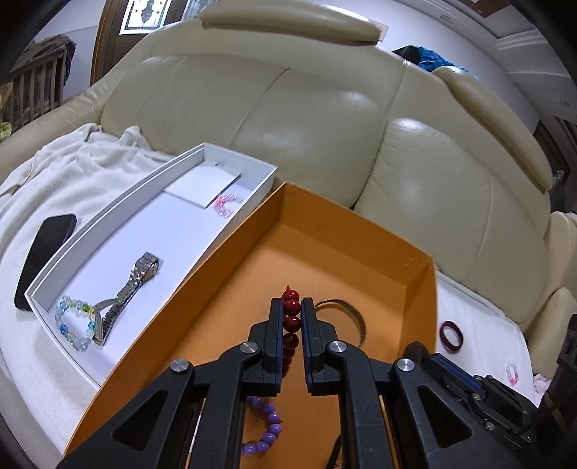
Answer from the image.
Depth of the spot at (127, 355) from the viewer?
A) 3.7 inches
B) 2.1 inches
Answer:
A
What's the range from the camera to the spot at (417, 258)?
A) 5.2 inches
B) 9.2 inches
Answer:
B
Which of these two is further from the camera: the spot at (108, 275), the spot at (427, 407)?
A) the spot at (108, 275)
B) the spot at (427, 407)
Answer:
A
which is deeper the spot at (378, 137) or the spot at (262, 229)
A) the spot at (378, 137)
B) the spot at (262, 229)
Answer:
A
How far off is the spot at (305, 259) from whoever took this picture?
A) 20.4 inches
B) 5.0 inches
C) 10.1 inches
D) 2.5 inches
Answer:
C
